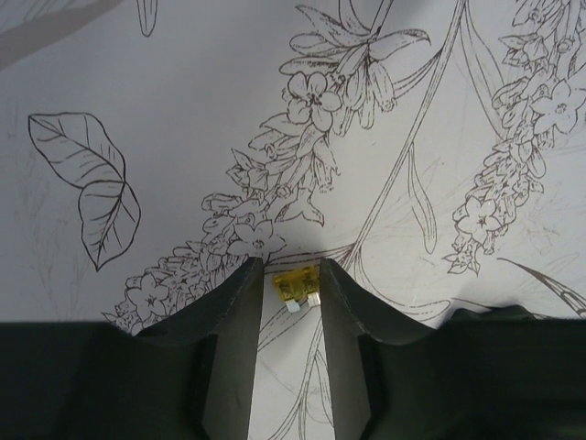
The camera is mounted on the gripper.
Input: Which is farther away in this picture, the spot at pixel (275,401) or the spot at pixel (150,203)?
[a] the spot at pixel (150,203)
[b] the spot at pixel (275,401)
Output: b
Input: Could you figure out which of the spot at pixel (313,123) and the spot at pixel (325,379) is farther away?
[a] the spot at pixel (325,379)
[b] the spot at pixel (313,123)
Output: a
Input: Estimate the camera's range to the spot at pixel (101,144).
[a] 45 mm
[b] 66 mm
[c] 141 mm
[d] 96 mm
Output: c
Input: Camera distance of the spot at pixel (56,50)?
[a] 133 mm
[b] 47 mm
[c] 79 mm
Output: a
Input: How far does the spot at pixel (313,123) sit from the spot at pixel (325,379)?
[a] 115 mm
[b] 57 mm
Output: a
